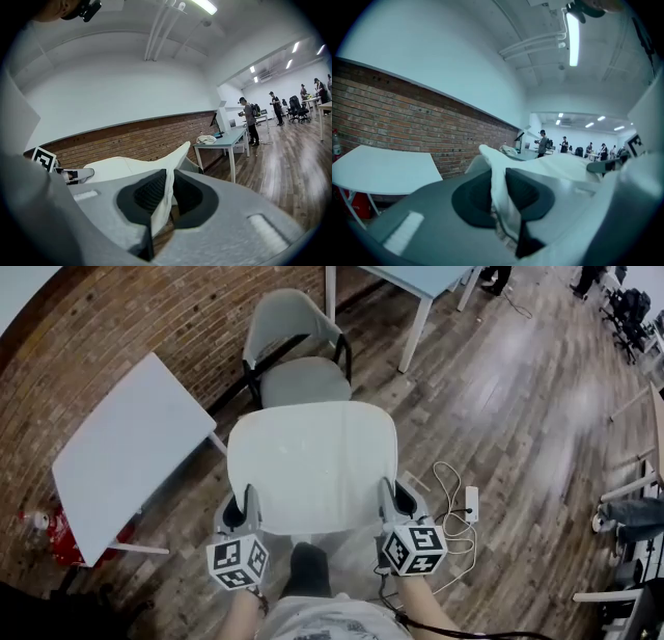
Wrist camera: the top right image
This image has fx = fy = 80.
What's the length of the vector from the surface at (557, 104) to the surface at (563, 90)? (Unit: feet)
around 2.0 ft
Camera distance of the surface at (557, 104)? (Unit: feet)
around 7.1 ft
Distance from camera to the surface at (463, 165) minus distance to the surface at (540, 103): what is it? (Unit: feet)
around -4.6 ft
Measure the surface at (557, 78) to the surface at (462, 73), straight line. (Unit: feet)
around 9.8 ft
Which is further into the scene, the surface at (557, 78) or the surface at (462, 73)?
the surface at (557, 78)
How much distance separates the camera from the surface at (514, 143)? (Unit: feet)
around 8.6 ft
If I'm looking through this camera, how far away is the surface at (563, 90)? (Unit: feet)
around 6.7 ft
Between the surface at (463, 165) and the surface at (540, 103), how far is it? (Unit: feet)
around 9.4 ft
